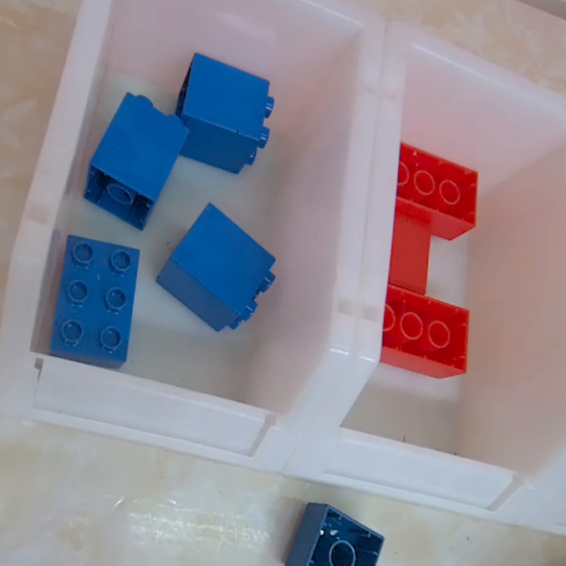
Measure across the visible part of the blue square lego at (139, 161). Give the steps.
Physical size ≈ 3.1 cm
Edge pixels: (100, 142), (168, 176)
Apparent size = √((168 - 100)² + (176 - 142)²) = 76 px
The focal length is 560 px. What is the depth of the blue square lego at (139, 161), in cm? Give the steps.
Distance = focal length × physical size / apparent size = 560 × 3.1 / 76 = 22.8 cm
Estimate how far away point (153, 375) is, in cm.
25.6
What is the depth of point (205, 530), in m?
0.250
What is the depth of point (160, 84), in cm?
27.2
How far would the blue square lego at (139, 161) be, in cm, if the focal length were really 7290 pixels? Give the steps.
Distance = focal length × physical size / apparent size = 7290 × 3.1 / 76 = 297.4 cm
